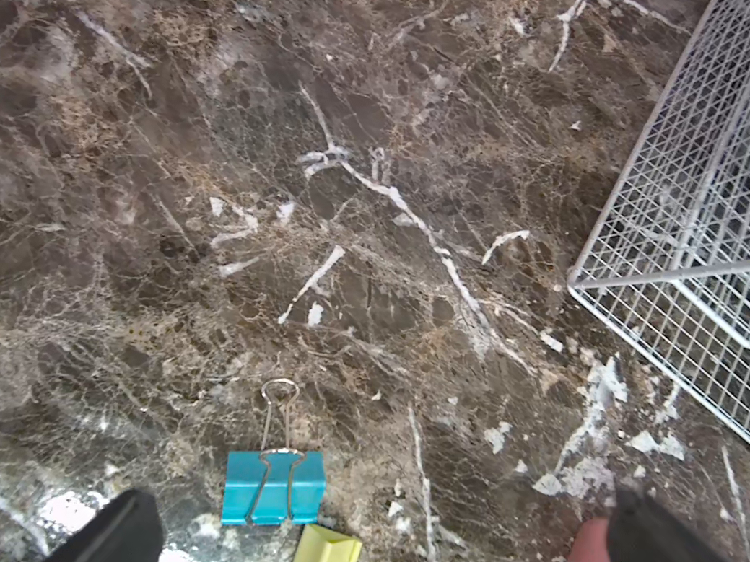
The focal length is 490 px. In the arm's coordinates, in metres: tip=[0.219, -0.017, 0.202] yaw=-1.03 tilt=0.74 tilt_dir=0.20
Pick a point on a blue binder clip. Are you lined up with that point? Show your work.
Blue binder clip: at (276, 482)
Spot straight below the gripper: (286, 412)
Gap right in the image ≈ -0.006 m
Gap up in the image ≈ -0.029 m
Image right, in the arm's axes = (cos(yaw), sin(yaw)) = (cos(-1.03), sin(-1.03)) = (0.515, -0.857)
Image up, in the arm's axes = (-sin(yaw), cos(yaw)) = (0.857, 0.515)
Move = gap right · image right + gap up · image up = -0.006 · (0.515, -0.857) + (-0.029) · (0.857, 0.515) = (-0.028, -0.010) m
New position = tip + move = (0.219, -0.017) + (-0.028, -0.010) = (0.191, -0.027) m
Distance to move = √((-0.028)² + (-0.010)²) = 0.030 m
Lined up (within 0.02 m)? 0.030 ≥ 0.02, so no
